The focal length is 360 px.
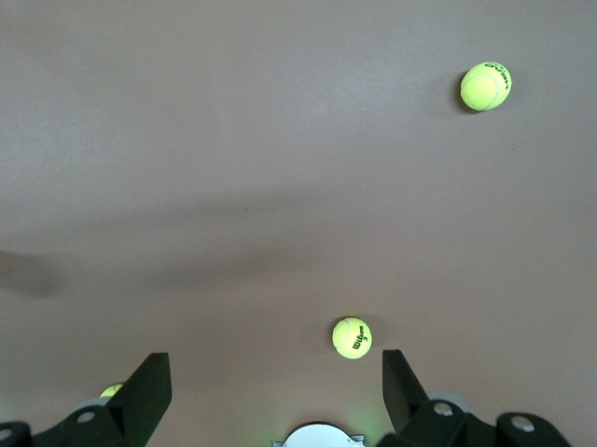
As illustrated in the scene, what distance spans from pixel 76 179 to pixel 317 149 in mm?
408

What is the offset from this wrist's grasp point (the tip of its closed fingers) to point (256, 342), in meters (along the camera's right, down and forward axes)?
(-0.070, 0.158, 0.504)

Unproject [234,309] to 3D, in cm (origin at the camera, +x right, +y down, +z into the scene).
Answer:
(-12.0, 15.3, 65.3)

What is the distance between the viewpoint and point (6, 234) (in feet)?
2.071

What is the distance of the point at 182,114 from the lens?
1.879 ft

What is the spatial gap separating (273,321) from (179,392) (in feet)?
0.804

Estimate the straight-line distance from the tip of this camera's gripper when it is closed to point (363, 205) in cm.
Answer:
45.9

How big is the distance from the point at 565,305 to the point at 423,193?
33.2 cm

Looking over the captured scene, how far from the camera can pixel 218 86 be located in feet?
1.839

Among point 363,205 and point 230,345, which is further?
point 230,345

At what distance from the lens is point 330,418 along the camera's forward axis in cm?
70.4

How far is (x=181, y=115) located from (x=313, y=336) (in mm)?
444

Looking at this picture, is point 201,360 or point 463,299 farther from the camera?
point 201,360

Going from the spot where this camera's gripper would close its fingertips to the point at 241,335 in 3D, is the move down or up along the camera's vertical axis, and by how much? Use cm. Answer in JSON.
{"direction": "down", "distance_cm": 14.5}

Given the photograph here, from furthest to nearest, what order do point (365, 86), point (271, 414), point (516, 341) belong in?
point (271, 414) > point (516, 341) > point (365, 86)

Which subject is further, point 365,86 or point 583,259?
point 583,259

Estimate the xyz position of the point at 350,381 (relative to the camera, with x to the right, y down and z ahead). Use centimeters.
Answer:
(9.4, 29.7, 68.2)

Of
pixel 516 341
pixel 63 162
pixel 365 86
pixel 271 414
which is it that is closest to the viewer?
pixel 365 86

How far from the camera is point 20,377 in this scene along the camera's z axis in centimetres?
70.3

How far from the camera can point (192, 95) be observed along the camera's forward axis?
56.5cm

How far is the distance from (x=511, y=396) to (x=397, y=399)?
2.338 ft

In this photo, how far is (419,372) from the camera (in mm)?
672

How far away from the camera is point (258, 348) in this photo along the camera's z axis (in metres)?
0.670

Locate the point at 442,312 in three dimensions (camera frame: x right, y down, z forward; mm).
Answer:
(253, 156, 641)

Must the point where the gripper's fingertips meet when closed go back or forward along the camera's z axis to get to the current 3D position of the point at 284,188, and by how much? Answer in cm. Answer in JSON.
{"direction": "forward", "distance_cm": 43.3}

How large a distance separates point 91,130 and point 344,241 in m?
0.454

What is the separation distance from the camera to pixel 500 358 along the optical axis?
0.659m
